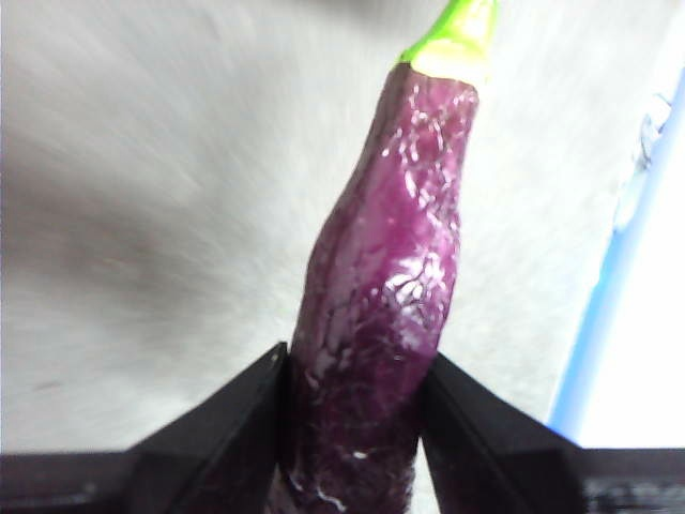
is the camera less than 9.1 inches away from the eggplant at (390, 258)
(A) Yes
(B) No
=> (A)
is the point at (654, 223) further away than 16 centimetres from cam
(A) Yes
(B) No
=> (A)
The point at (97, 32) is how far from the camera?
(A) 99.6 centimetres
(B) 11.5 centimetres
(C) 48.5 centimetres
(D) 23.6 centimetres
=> (D)
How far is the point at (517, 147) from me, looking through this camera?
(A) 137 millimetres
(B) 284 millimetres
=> (B)
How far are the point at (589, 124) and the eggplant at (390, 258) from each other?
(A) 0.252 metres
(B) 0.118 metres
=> (A)
